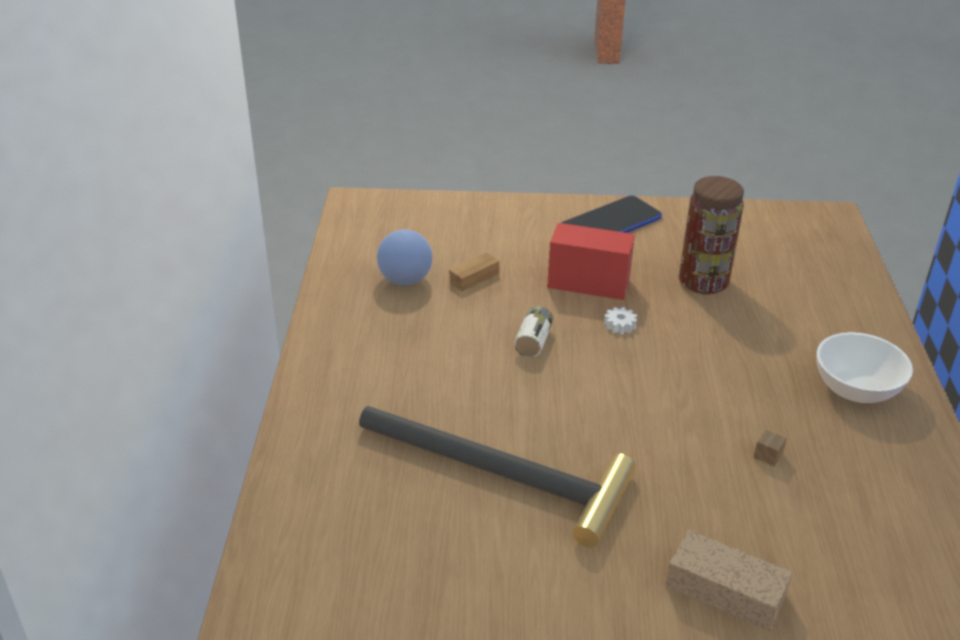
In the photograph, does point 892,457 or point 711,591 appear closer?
point 711,591

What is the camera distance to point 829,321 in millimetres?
1341

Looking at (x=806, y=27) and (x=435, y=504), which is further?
(x=806, y=27)

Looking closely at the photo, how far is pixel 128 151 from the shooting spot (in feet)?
3.457

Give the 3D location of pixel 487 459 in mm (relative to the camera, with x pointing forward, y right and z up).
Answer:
(1108, 8, -143)

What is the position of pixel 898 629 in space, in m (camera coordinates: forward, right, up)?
(0.972, 0.377, -0.279)

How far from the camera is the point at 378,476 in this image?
1.117 meters

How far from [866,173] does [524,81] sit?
3.907ft

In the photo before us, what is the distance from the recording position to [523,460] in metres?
1.102

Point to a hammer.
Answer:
(517, 469)

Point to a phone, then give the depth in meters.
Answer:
(618, 216), 1.518 meters

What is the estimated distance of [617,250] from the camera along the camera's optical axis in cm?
133.5

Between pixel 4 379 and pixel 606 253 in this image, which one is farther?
pixel 606 253

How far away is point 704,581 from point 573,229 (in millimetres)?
536

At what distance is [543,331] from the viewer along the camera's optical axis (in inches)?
50.18

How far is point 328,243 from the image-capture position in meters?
1.469

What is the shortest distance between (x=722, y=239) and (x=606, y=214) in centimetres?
23.4

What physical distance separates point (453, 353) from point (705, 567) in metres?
0.423

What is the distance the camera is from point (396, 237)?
1.354 m
